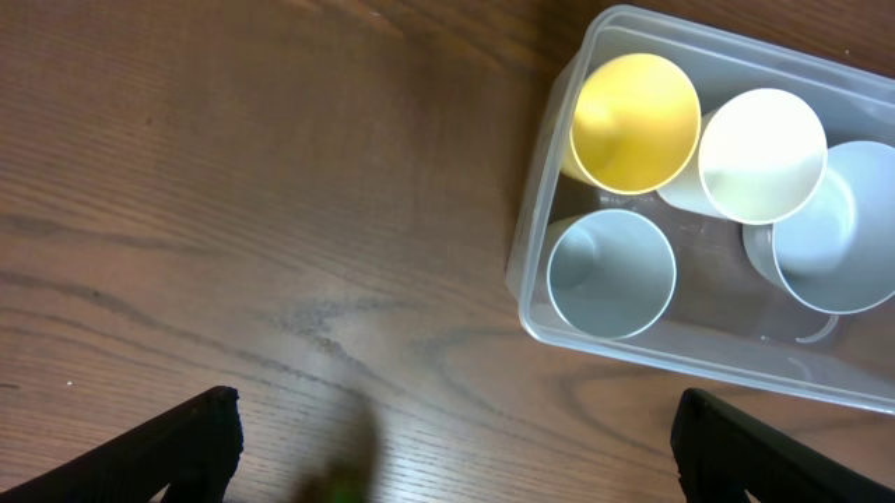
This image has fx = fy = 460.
How far away does the container located at (737, 336) sit from the point where this was shot?
Answer:
~36.5cm
In the real world, how wide is the white cup located at (747, 182)?
Answer:
~7.3cm
Tell me the distance from the viewpoint to the white cup located at (747, 182).
Answer:
~27.6cm
